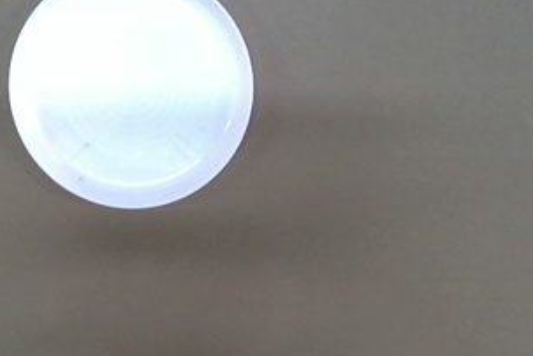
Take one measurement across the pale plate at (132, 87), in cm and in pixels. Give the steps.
Physical size ~ 18.7 cm
Edge pixels: (9, 87), (254, 87)
Size in the image = 254 - 9 = 245 px
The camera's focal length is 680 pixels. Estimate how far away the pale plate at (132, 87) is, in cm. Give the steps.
Distance = focal length * physical size / size in the image = 680 * 18.7 / 245 = 51.9 cm
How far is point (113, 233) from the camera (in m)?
0.564
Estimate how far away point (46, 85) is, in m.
0.526
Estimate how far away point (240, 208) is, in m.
0.558
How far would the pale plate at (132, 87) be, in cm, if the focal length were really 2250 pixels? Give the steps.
Distance = focal length * physical size / size in the image = 2250 * 18.7 / 245 = 171.7 cm
